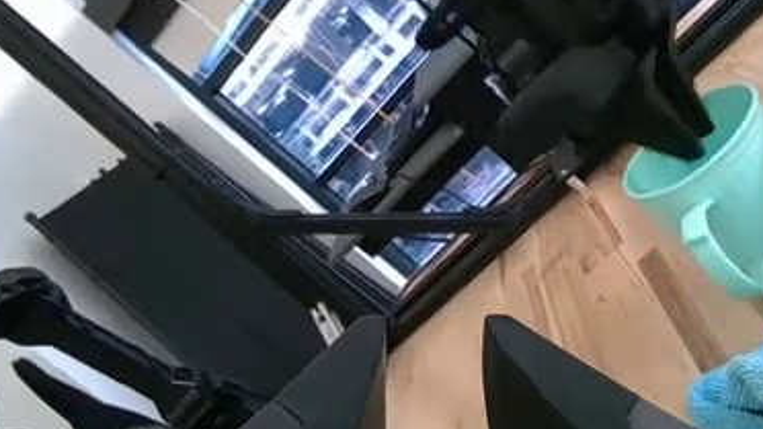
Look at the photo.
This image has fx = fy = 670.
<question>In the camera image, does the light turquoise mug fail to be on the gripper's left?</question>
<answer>Yes</answer>
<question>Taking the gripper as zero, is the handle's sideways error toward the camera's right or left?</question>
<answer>Right</answer>
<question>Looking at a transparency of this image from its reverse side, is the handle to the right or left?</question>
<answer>Left</answer>
